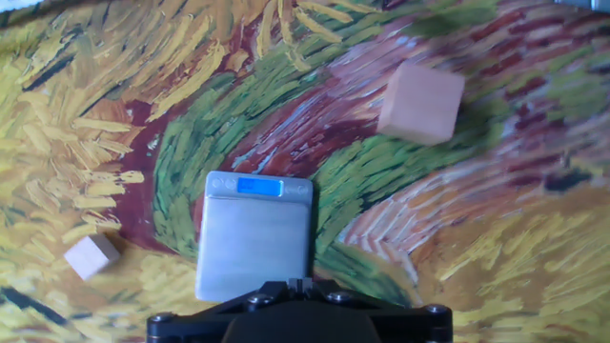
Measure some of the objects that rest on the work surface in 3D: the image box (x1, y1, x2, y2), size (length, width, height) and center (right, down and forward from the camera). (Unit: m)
- pink block: [376, 62, 465, 145], [0.063, 0.062, 0.060], [0.105, -0.060, 0.411] m

